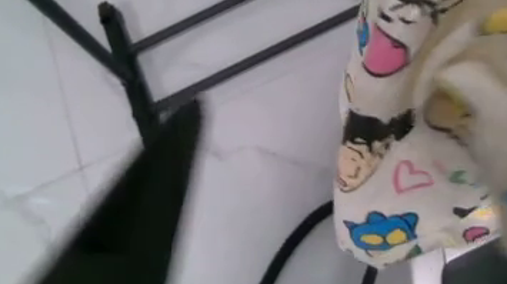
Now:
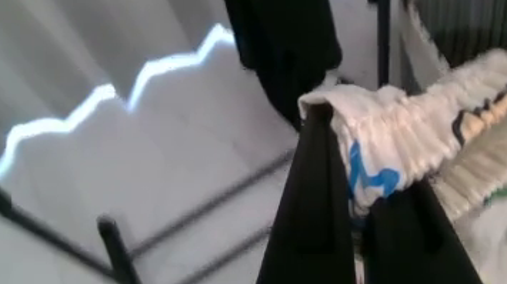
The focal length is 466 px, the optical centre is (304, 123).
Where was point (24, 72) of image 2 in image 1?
out of view
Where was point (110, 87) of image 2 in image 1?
out of view
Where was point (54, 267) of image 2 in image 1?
[48, 52]
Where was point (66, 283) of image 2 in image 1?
[60, 70]
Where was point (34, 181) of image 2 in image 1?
out of view
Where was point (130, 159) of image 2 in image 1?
out of view
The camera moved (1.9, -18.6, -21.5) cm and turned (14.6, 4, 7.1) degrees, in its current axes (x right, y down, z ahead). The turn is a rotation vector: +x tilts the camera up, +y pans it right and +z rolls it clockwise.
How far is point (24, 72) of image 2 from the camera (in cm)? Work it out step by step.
Same point in image 1: out of view, so can't triangulate
Depth ≈ 121.1 cm
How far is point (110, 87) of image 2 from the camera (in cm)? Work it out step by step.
Same point in image 1: out of view, so can't triangulate
Depth ≈ 135.3 cm
